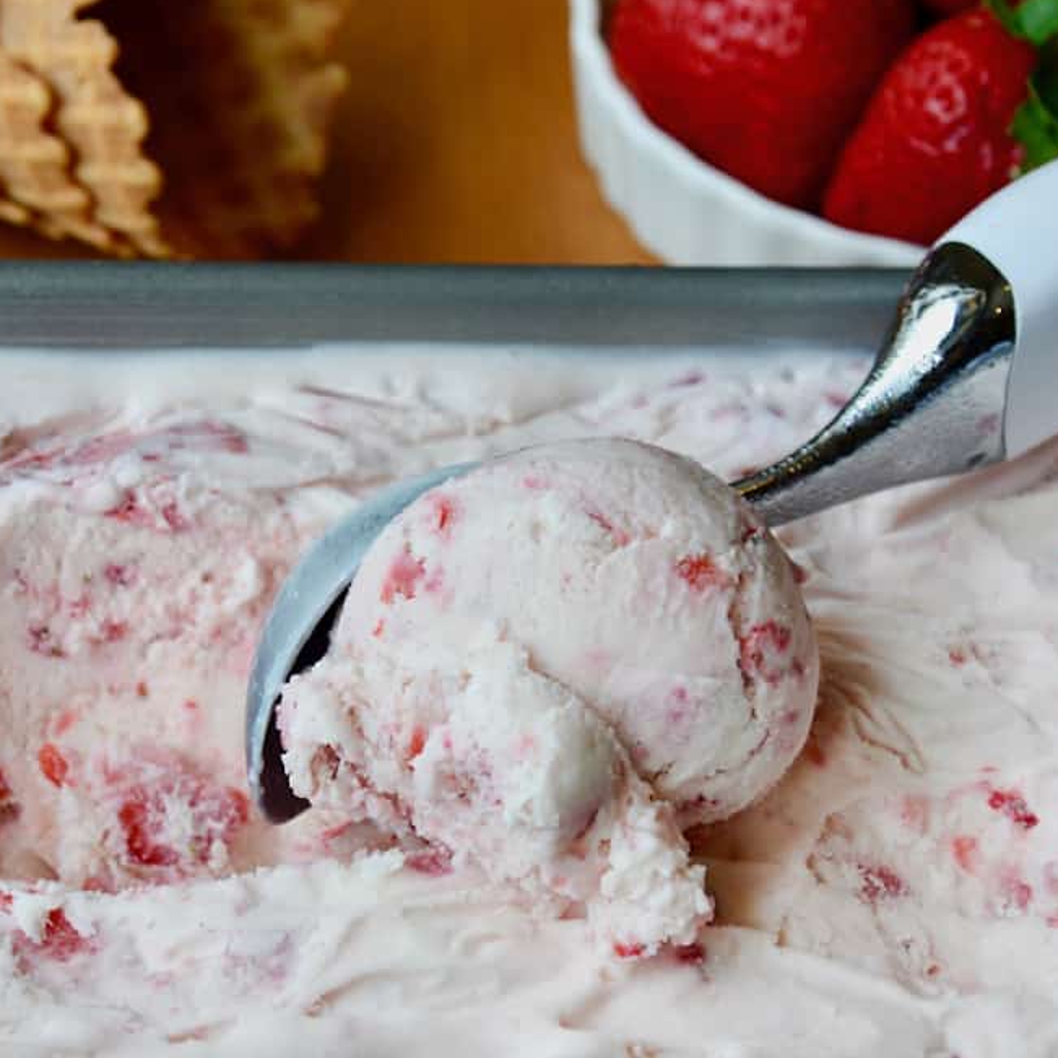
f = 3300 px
Give me the width of the scoop of ice cream near (564, 678), please.
Options: 0.059 m | 0.035 m | 0.102 m
0.059 m
dist the red strawberry near (761, 56) to the fresh strawberry near (935, 132)?
Options: 0.006 m | 0.027 m | 0.003 m | 0.013 m
0.027 m
Estimate depth: the scoop of ice cream near (564, 678).
Options: 0.629 m | 1.086 m | 0.364 m
0.364 m
